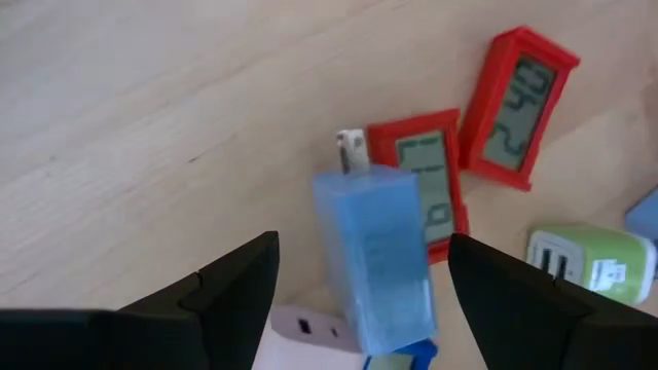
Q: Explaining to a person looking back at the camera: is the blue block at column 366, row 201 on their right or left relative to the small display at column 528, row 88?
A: right
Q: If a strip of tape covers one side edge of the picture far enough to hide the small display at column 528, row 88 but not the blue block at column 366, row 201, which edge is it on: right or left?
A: right
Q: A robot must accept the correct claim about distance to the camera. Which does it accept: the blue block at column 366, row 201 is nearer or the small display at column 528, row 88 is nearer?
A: the blue block is nearer
